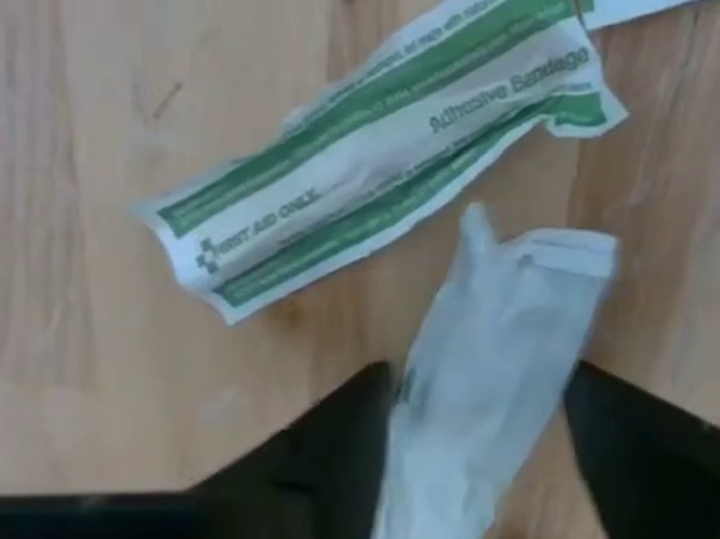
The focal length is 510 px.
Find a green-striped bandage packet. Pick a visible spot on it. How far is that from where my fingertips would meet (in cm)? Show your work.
Where the fingertips would meet: at (472, 379), depth ≈ 11.0 cm
Green-striped bandage packet: at (382, 150), depth ≈ 8.5 cm
Forward = object depth - fingertip depth = 8.5 - 11.0 = -2.5 cm
Right of the fingertips ≈ -1.7 cm
Down from the fingertips ≈ -4.2 cm
Total distance = sqrt(forward^2 + right^2 + down^2) = sqrt((-2.5)^2 + (-1.7)^2 + (-4.2)^2) = 5.2 cm
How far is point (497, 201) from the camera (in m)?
0.09
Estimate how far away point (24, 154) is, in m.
0.09
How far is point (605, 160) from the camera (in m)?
0.09
